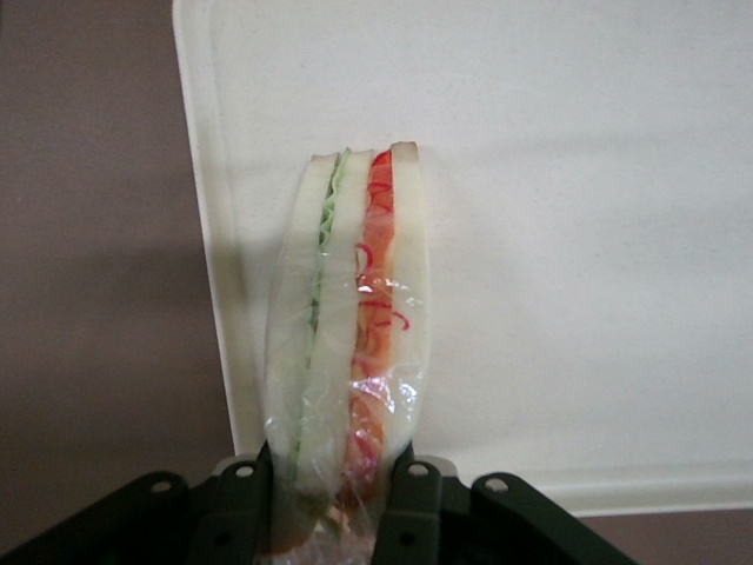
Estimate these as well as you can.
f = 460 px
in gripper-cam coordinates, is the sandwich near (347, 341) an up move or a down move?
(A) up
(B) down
A
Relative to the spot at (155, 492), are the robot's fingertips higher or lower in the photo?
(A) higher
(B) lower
A
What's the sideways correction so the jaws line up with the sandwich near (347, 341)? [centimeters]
0.3cm to the right
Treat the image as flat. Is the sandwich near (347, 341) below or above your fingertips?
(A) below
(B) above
B
